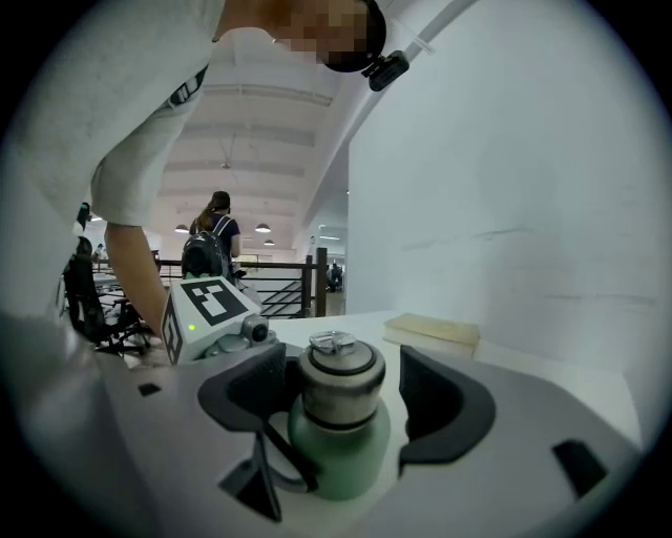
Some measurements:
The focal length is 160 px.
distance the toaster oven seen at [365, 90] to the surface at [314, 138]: Not found
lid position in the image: [338, 380]
